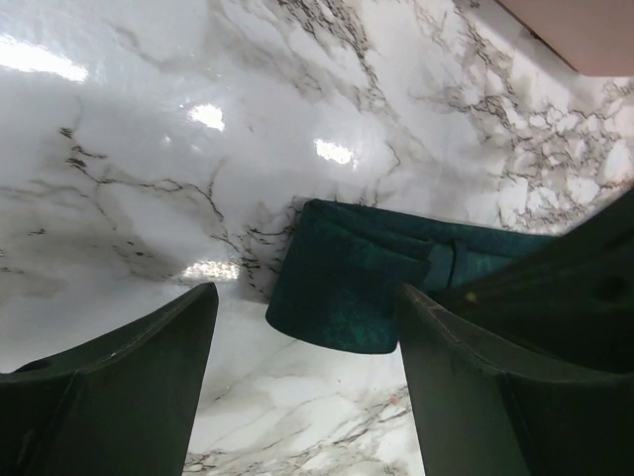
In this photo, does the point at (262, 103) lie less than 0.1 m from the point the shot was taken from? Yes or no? No
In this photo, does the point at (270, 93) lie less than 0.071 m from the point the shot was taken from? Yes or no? No
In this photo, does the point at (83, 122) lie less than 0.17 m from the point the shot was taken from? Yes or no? Yes
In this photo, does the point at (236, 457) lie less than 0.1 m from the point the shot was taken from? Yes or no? No
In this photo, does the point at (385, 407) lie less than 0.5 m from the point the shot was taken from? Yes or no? Yes
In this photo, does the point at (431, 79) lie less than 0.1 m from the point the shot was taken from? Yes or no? No
